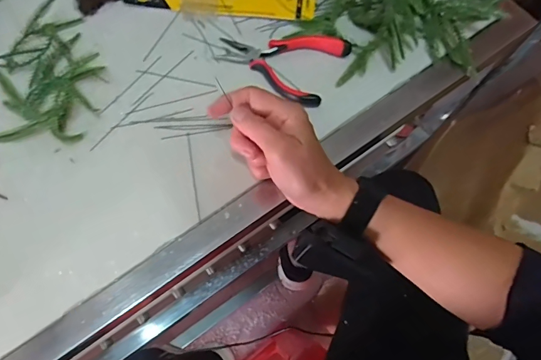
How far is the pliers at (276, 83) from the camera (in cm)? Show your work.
Edge pixels: (217, 56), (348, 56)
True size parallel to the image plane ≈ 14.2 cm
Apparent size = 348 - 217 = 131 px
Focal length ≈ 410 px
Depth = focal length × true size / apparent size = 410 × 14.2 / 131 = 44.4 cm
